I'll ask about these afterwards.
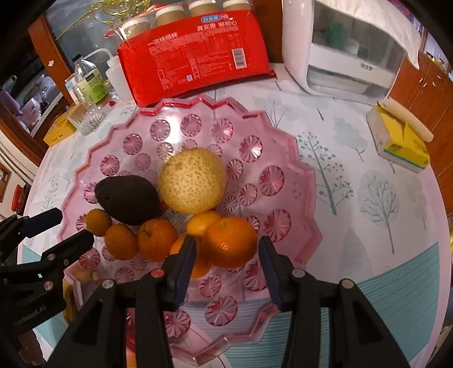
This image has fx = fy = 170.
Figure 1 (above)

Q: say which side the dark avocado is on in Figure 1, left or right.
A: Left
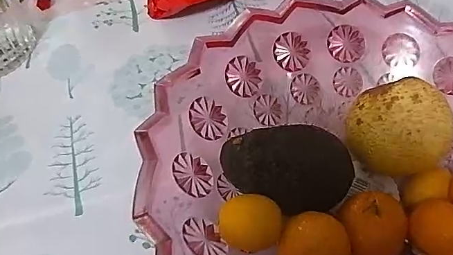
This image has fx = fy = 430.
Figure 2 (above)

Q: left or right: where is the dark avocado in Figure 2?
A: Right
